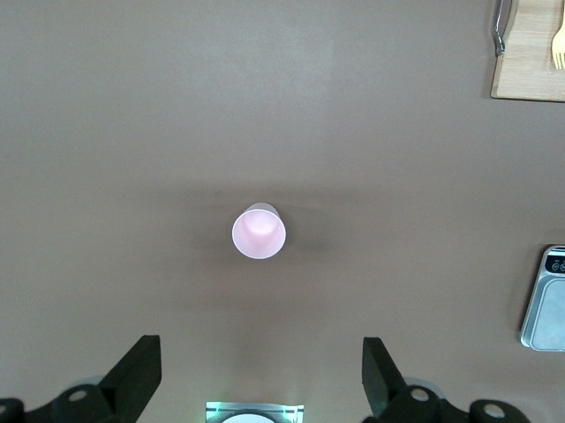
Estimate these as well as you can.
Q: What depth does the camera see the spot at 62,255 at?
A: 57.4 centimeters
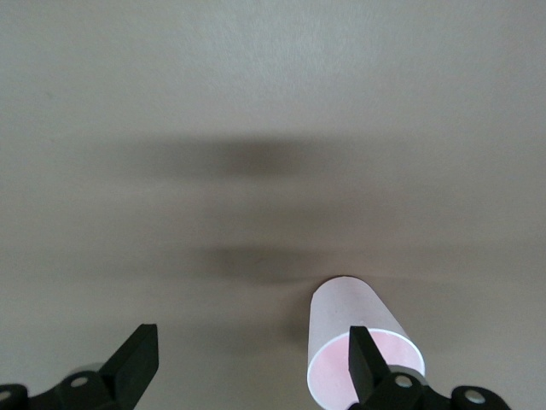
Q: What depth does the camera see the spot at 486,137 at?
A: 24.3 centimeters
